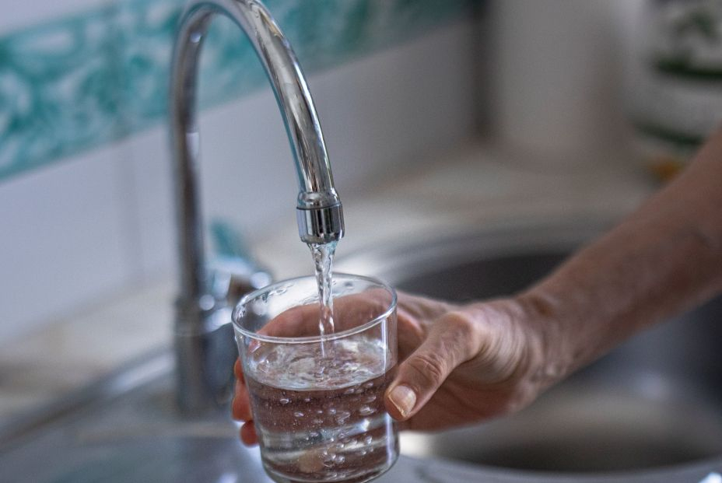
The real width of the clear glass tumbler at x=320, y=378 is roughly 7.1 cm.
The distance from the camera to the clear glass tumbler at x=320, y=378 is 73.2 cm.
